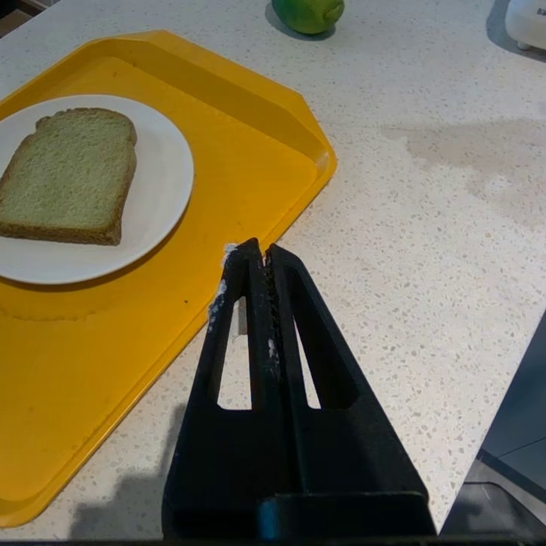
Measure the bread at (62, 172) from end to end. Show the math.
Actual span ≈ 10.2 cm
Opposite edges: (6, 168), (131, 179)
Span in the image = sqrt((131 - 6)^2 + (179 - 168)^2) = 125 px
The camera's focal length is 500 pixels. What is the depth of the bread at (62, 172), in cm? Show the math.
Distance from the camera = focal length * actual span / span in the image = 500 * 10.2 / 125 = 40.8 cm
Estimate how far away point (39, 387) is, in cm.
33.7
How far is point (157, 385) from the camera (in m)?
0.338
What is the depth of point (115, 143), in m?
0.419
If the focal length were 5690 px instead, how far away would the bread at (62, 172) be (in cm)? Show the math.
Distance from the camera = focal length * actual span / span in the image = 5690 * 10.2 / 125 = 464.3 cm
